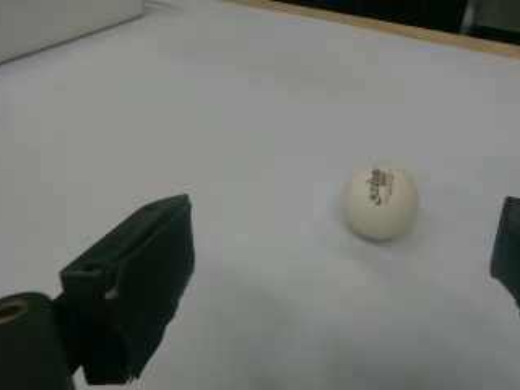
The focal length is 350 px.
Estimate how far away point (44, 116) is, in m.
0.29
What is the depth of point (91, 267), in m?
0.06
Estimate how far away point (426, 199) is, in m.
0.22
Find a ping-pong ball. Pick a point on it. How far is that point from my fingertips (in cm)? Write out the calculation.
Where the fingertips would meet: pixel (334, 215), depth ≈ 11.2 cm
Ping-pong ball: pixel (379, 192), depth ≈ 17.2 cm
Forward = object depth - fingertip depth = 17.2 - 11.2 = 6.0 cm
Right of the fingertips ≈ 2.7 cm
Down from the fingertips ≈ -0.8 cm
Straight-line distance = sqrt(forward^2 + right^2 + down^2) = sqrt(6.0^2 + 2.7^2 + (-0.8)^2) = 6.6 cm
